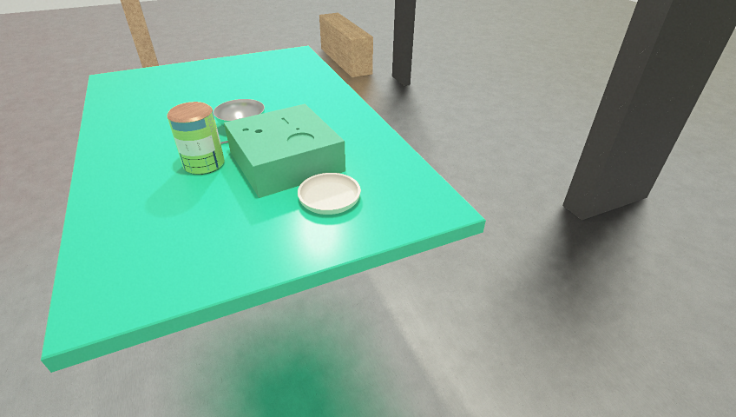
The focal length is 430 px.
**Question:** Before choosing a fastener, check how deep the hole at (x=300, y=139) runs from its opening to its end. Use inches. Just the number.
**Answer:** 0.2

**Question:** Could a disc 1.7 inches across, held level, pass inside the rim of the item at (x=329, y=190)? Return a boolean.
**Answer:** true

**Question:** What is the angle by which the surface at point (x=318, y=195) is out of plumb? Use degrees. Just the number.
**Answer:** 90

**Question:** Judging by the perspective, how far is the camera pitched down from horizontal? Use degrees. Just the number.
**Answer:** 39

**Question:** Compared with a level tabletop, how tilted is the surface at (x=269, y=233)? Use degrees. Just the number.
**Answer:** 0

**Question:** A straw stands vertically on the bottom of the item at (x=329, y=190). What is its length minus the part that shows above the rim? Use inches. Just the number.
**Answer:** 0.5

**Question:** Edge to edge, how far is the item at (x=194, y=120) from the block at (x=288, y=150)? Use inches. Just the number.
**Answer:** 0.7

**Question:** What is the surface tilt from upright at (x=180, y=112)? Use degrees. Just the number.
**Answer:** 90

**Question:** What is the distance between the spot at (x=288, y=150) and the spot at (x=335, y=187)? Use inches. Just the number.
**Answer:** 3.9

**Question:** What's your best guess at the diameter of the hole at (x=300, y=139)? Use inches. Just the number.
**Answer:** 1.9

